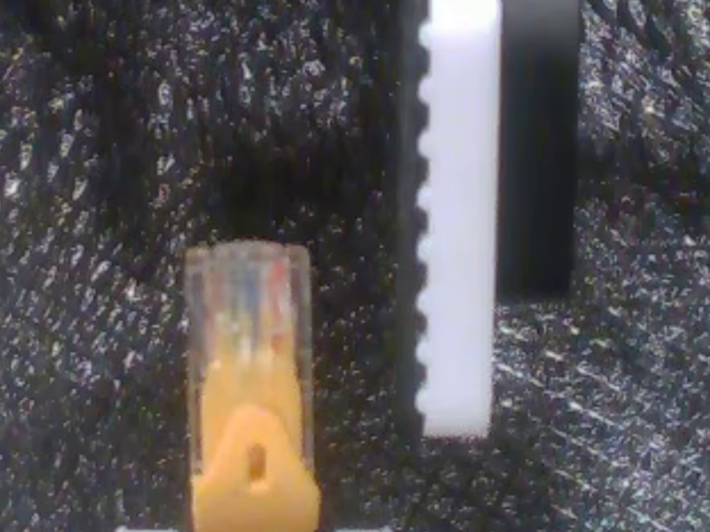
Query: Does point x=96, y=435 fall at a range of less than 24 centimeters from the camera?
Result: no
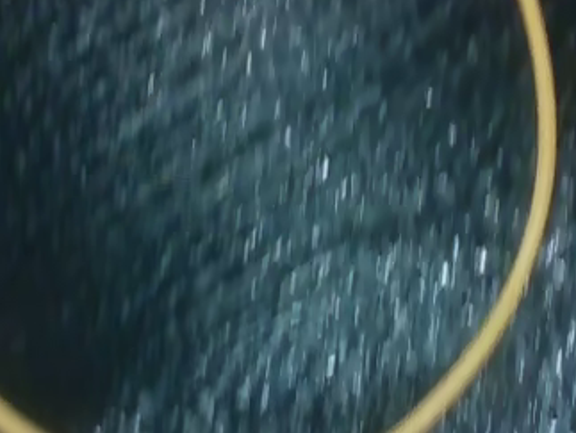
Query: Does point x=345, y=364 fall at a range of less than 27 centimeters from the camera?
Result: no
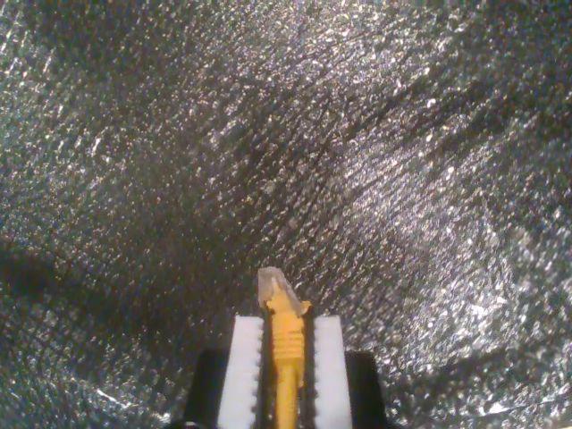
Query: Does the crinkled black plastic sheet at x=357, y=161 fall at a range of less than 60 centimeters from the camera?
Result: yes
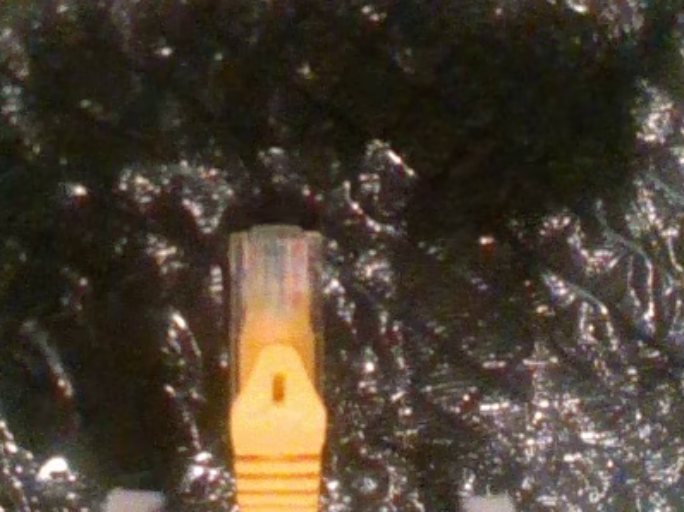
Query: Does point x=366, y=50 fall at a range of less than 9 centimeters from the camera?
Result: no
